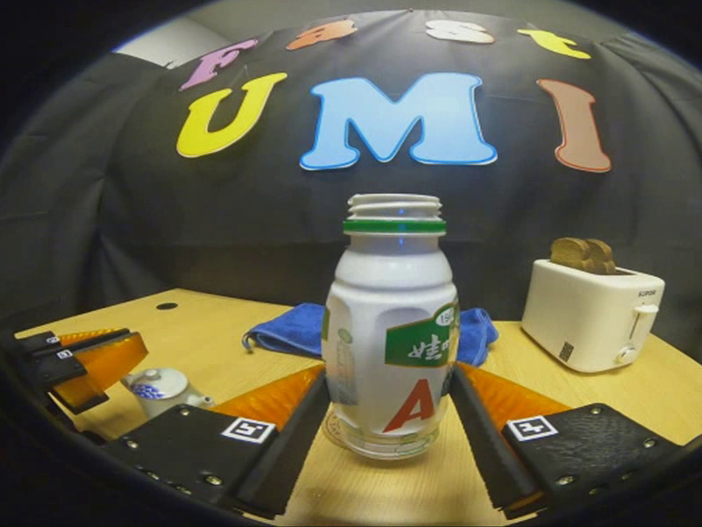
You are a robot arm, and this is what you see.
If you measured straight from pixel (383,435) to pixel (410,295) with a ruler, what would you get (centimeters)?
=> About 8.5 centimetres
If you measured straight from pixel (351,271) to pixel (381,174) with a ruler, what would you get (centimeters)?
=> About 40.1 centimetres
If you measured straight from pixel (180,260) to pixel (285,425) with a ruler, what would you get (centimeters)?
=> About 74.7 centimetres
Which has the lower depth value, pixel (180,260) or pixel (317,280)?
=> Pixel (317,280)
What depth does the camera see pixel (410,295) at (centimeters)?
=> About 9.2 centimetres
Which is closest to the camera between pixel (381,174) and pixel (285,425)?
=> Pixel (285,425)
